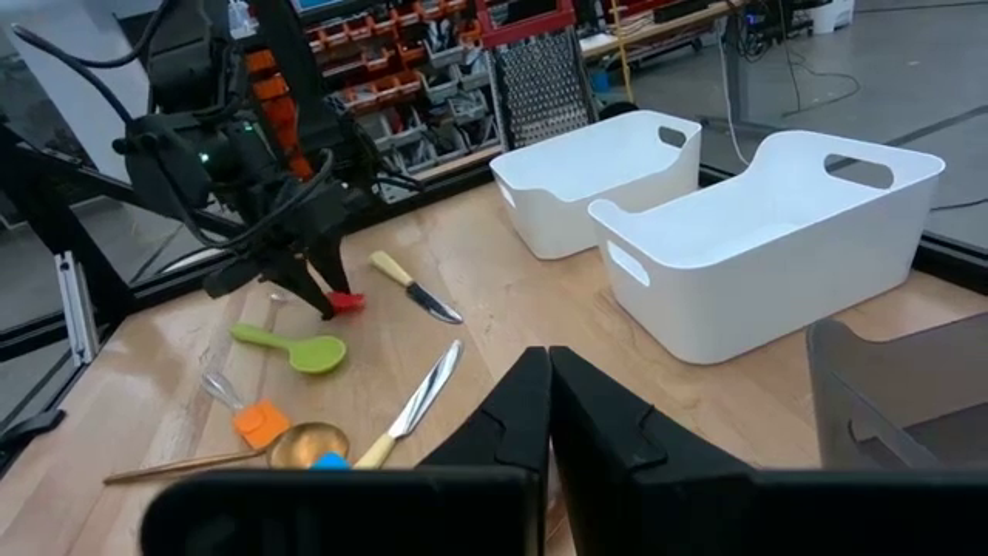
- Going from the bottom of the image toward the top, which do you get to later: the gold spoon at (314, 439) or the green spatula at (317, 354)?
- The green spatula.
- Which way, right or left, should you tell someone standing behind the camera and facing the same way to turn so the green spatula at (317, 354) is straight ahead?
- Left.
